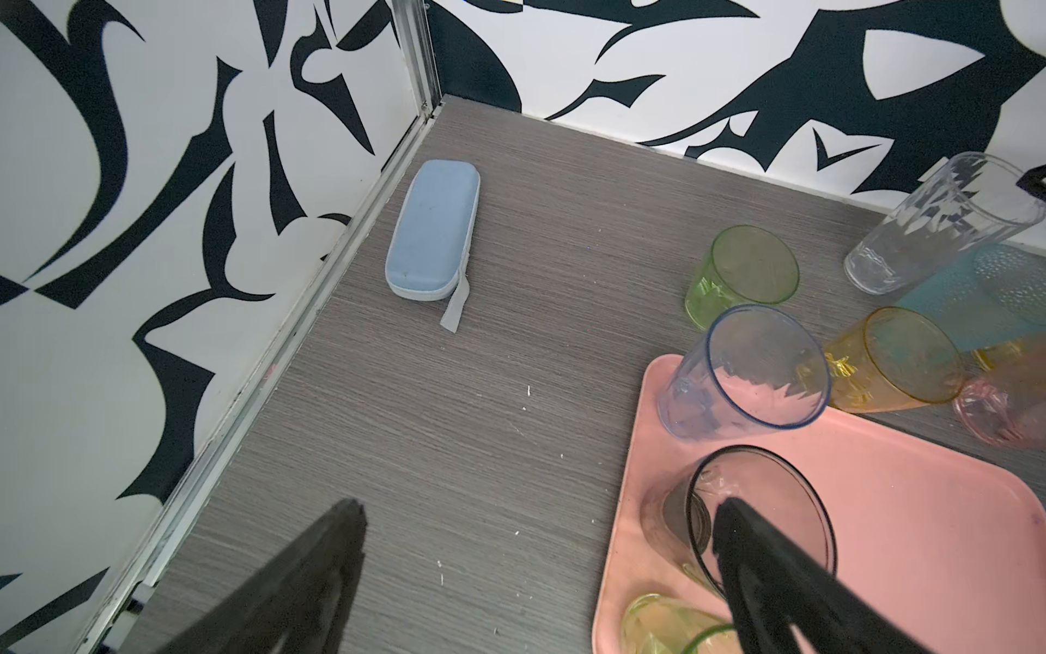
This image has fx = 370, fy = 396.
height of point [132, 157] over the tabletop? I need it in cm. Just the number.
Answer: 16.5
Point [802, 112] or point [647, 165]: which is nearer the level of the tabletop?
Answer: point [647, 165]
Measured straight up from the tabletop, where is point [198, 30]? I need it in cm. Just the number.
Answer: 19.6
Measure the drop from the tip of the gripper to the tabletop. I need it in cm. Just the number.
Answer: 26.5
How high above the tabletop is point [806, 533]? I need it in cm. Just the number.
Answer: 13.0
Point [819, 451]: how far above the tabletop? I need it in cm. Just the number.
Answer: 0.0
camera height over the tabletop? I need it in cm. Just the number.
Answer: 37.2
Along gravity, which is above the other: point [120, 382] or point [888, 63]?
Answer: point [888, 63]
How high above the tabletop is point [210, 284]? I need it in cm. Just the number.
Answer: 5.5
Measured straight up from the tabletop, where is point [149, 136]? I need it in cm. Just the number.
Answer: 16.8
